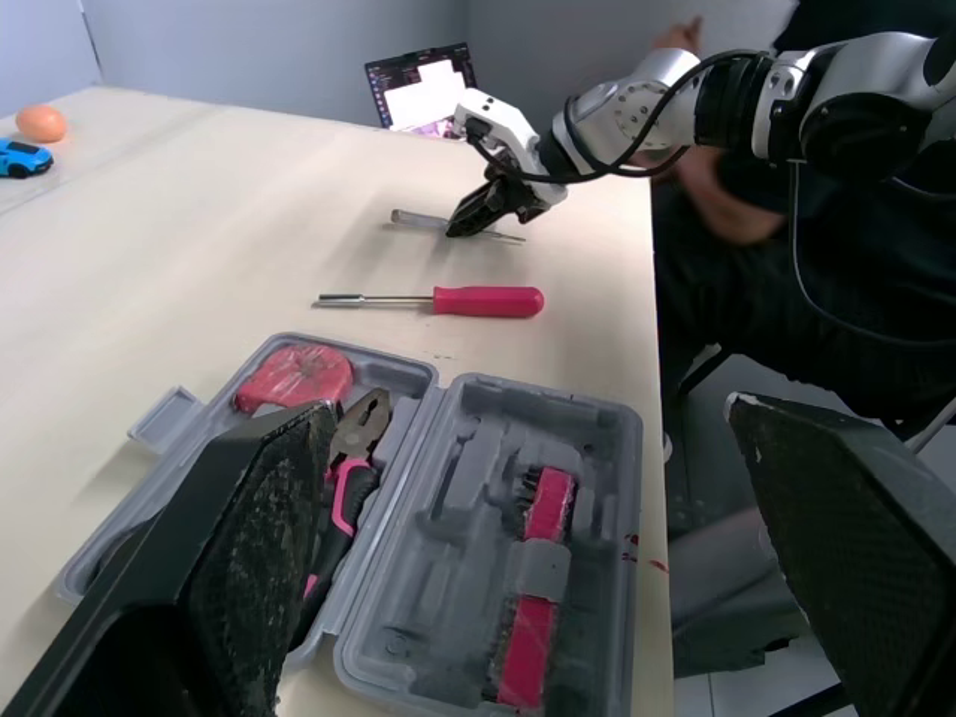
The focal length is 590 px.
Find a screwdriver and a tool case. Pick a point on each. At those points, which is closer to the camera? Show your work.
Screwdriver: pixel (502, 302), depth ≈ 45.0 cm
Tool case: pixel (429, 575), depth ≈ 27.1 cm
Compare the depths: 27.1 < 45.0
Closer to the camera: tool case
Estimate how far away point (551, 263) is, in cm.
52.8
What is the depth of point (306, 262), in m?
0.51
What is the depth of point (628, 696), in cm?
23.5
